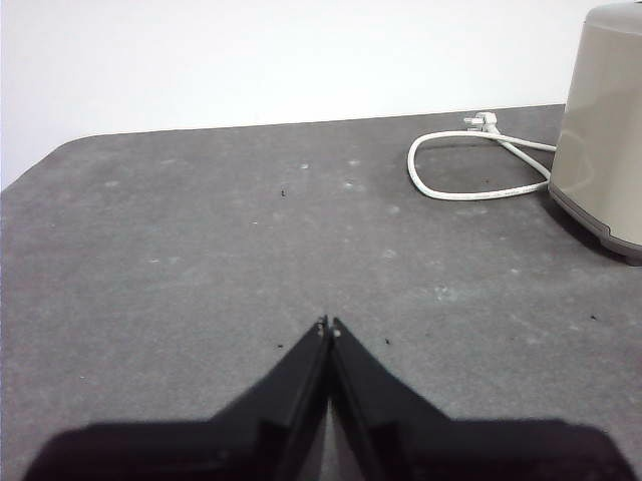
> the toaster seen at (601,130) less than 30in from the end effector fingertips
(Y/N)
Y.
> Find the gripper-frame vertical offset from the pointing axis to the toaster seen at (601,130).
Up: 1.1in.
